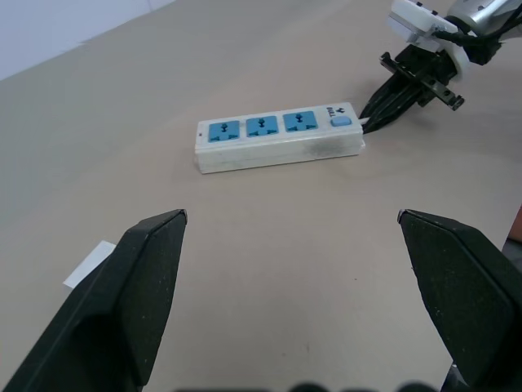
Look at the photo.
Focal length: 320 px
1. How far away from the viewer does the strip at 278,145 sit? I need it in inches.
about 12.8 inches
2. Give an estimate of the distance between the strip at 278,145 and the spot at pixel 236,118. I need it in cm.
about 6.0 centimeters
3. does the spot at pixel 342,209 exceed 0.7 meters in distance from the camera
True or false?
false
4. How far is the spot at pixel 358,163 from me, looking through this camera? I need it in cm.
about 33.4 centimeters
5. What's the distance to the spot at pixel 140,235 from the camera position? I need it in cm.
about 7.4 centimeters
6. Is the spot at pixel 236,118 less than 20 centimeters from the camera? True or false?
false
